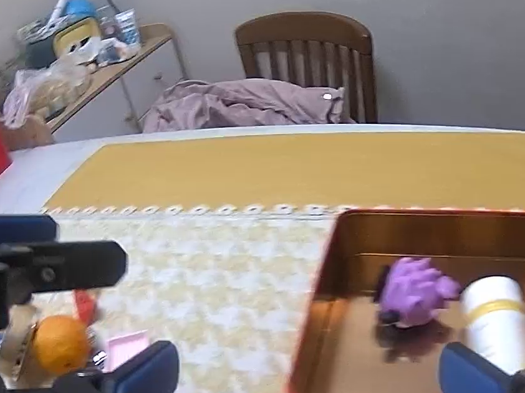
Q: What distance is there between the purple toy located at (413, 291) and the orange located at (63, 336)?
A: 29.1 cm
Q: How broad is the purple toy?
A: 5.7 cm
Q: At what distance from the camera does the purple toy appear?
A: 32.9 cm
